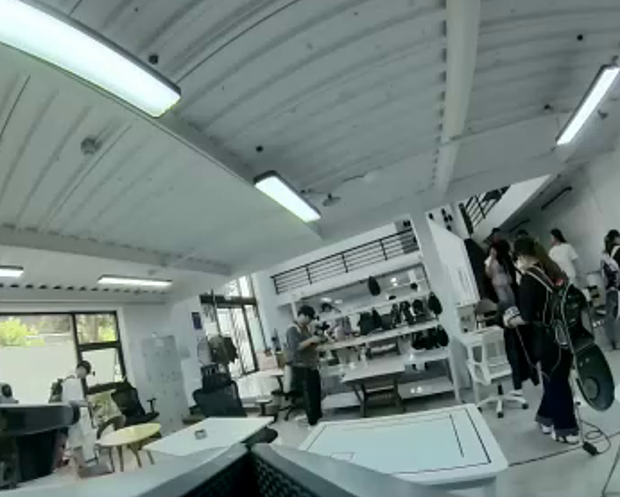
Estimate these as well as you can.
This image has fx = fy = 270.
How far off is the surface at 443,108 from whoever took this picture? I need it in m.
2.41
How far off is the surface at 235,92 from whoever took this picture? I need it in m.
1.69
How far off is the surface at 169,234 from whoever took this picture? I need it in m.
3.16
